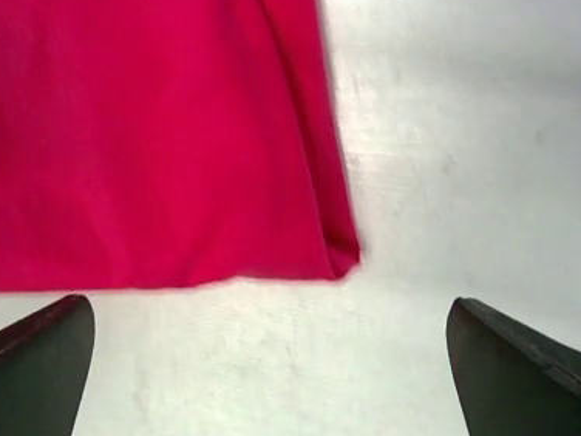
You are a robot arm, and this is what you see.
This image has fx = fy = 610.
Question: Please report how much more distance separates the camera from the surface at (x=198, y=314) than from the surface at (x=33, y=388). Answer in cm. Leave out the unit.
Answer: 19.7

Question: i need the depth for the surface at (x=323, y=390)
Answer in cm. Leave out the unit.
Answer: 30.8

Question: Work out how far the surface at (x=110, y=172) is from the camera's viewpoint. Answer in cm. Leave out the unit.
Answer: 25.3

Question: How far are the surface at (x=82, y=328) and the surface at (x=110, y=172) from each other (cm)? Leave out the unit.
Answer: 12.5

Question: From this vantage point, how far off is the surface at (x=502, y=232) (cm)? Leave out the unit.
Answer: 24.9

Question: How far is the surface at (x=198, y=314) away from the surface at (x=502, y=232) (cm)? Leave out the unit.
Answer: 15.2

